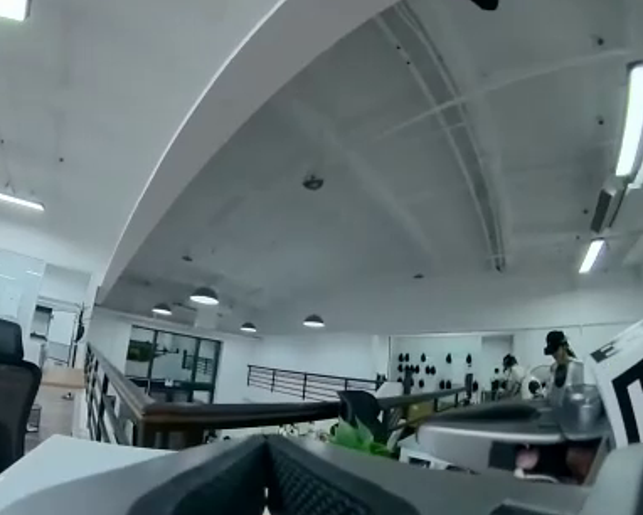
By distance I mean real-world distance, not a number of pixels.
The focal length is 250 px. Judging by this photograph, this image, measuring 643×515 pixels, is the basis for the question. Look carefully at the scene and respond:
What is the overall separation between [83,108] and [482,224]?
532.0 cm

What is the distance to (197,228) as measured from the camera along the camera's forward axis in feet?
12.799

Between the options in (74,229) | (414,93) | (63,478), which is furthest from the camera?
(74,229)

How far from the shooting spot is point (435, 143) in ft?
8.623

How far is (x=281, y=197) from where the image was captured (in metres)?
3.427

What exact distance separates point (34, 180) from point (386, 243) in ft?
19.809

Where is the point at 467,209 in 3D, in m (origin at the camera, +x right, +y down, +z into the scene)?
(2.035, -0.706, 3.533)

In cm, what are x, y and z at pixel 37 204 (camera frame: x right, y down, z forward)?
(-370.6, -97.2, 213.4)

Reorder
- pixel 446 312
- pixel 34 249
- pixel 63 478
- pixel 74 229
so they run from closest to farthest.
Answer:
pixel 63 478
pixel 34 249
pixel 74 229
pixel 446 312

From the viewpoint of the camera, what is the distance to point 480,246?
4.391 metres

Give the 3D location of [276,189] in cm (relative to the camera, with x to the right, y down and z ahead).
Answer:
(-55.2, -89.6, 327.8)

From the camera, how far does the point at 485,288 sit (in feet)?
16.146

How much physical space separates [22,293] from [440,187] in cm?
635.0

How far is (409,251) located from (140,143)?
4.465 metres

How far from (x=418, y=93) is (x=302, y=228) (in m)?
2.462

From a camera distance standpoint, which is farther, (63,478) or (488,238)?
(488,238)

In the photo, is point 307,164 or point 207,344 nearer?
point 307,164

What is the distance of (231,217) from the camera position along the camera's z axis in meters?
3.751

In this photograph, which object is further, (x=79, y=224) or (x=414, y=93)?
(x=79, y=224)

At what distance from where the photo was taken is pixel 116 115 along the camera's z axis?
2.118 m

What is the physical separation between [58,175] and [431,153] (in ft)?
16.770

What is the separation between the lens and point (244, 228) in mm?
4001

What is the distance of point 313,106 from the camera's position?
7.537 feet
